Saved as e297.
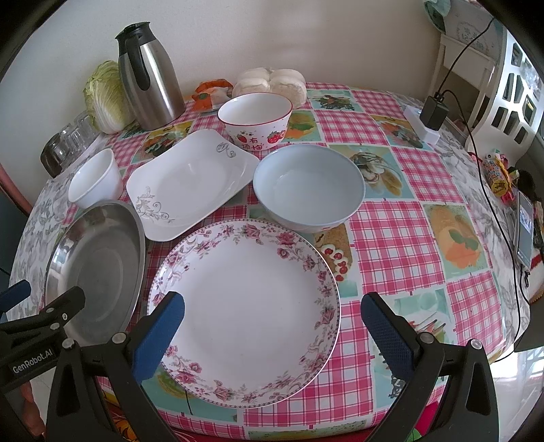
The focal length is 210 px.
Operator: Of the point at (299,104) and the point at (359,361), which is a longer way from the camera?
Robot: My answer is the point at (299,104).
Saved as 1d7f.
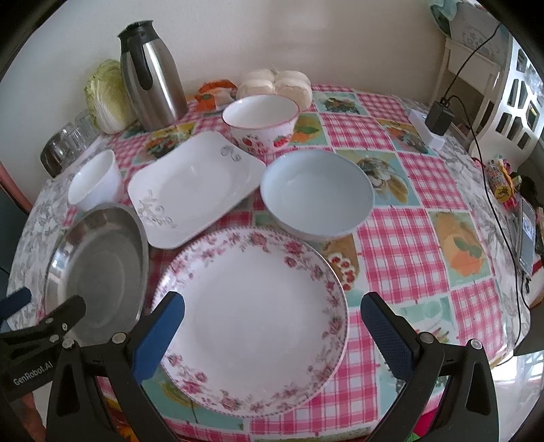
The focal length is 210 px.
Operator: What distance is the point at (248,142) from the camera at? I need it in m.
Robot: 0.271 meters from the camera.
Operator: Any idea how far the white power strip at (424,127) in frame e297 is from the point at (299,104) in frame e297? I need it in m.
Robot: Estimated: 0.268 meters.
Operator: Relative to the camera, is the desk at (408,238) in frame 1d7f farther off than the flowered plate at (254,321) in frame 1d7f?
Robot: Yes
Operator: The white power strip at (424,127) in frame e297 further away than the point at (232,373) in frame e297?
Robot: Yes
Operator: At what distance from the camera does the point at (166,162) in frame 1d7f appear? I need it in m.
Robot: I'd estimate 0.282 meters.
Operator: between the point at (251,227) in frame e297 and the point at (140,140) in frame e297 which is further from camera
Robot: That would be the point at (140,140) in frame e297.
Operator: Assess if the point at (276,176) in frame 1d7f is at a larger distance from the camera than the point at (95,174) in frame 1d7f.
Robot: No
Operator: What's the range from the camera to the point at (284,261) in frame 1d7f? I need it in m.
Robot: 0.208 meters or so.
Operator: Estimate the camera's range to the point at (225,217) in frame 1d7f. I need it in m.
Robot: Maybe 0.249 meters.
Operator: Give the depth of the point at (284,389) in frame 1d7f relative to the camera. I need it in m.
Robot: Depth: 0.144 meters.
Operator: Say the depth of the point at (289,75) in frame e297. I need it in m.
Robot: Around 0.330 meters.
